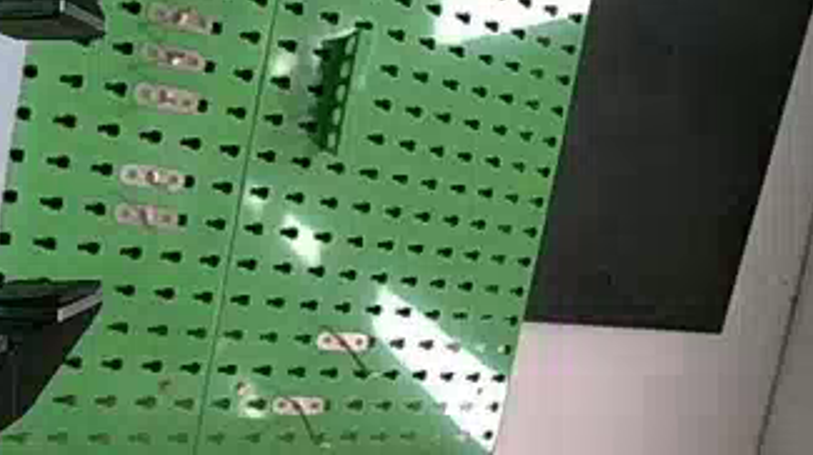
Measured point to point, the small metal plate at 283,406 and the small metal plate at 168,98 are 45 centimetres apart.
